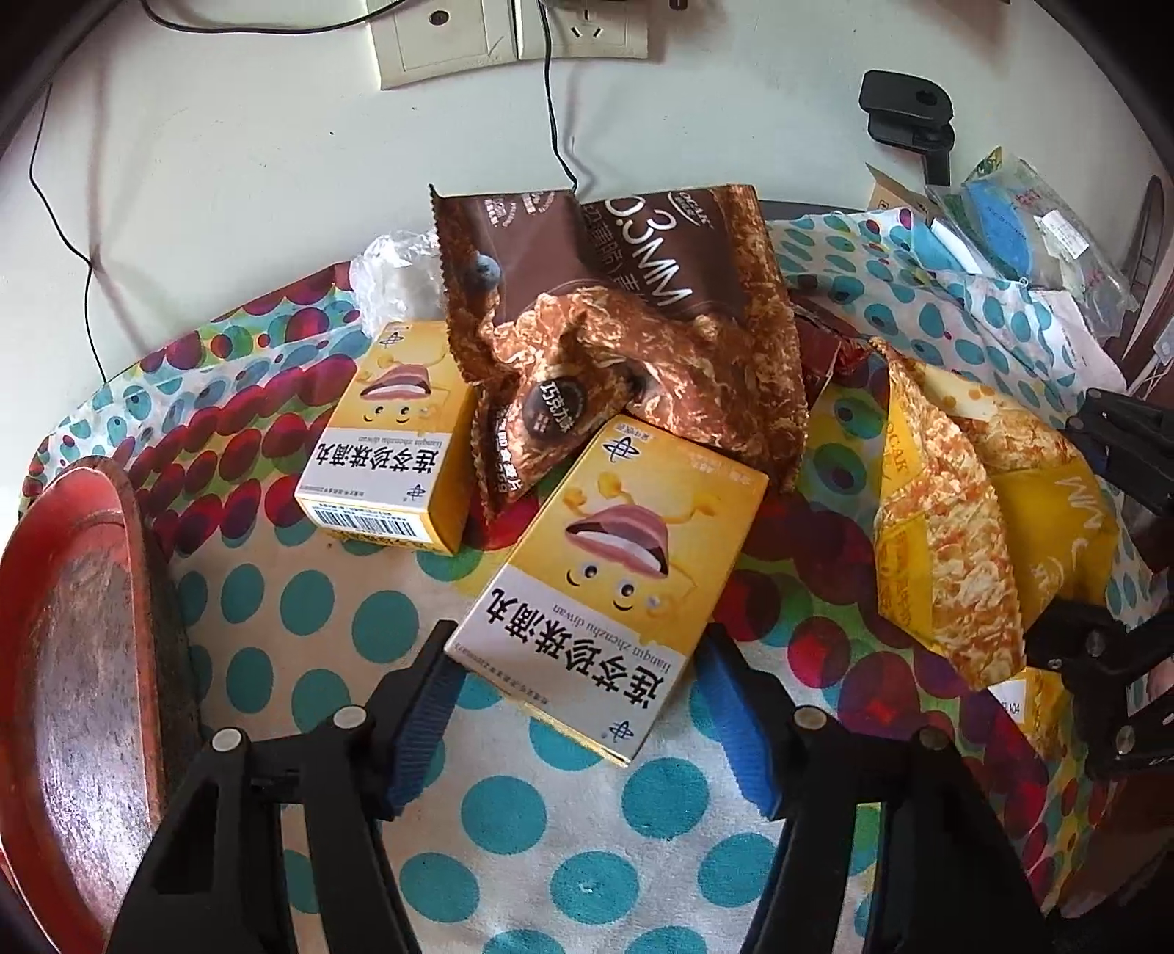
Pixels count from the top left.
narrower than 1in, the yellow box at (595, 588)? nope
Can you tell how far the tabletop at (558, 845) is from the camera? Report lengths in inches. 4
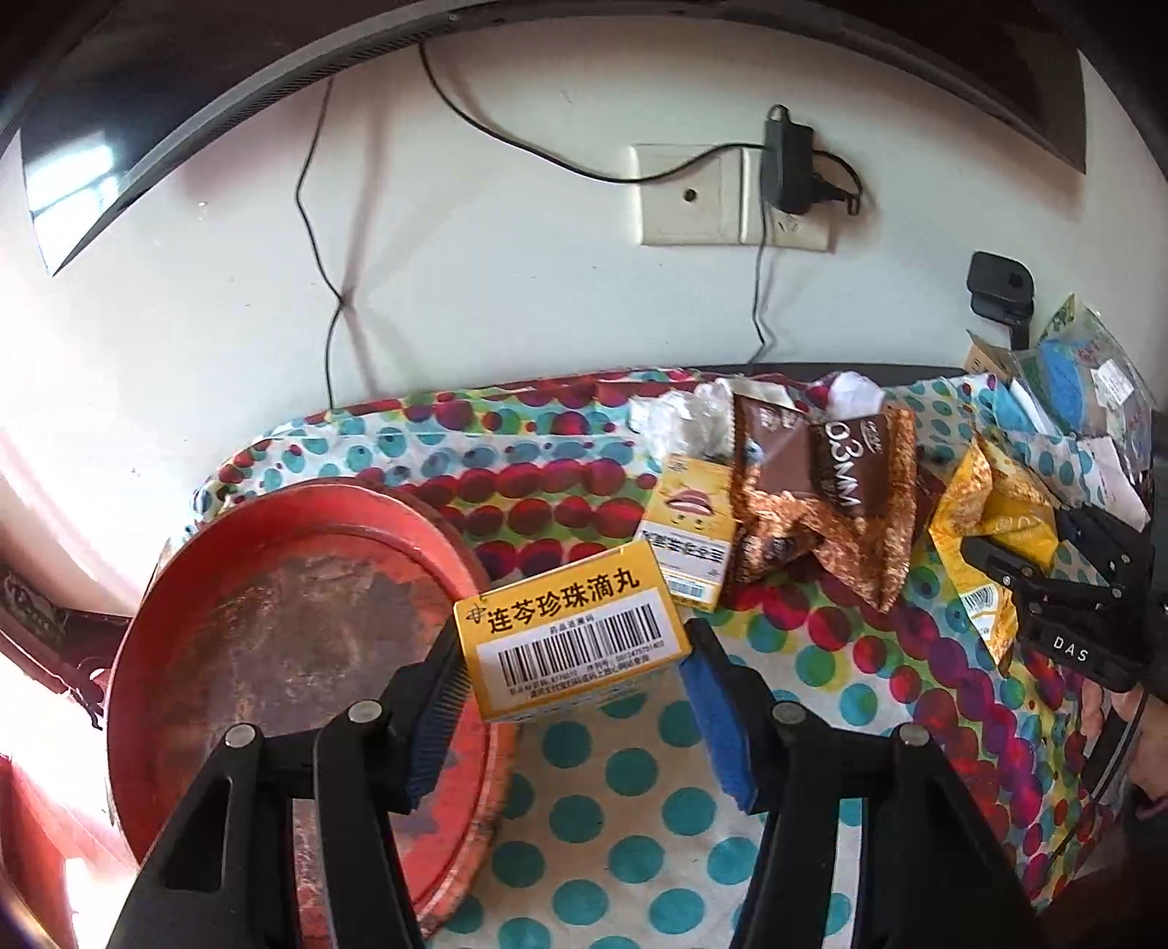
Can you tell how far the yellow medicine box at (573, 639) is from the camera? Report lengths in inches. 4
